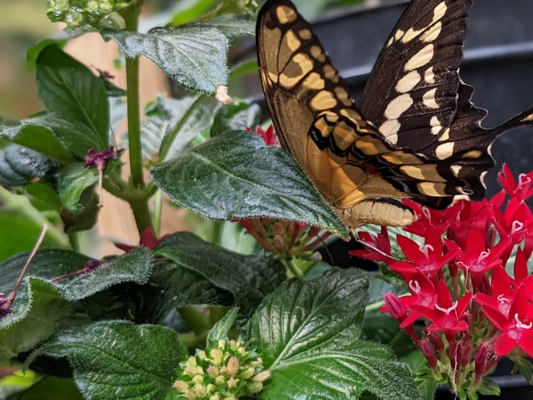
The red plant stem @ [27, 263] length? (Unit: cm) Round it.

3 cm

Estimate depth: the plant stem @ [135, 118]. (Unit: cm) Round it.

34 cm

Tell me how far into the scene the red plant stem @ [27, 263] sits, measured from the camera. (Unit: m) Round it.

0.32 m

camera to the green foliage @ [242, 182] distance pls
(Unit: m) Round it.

0.30 m

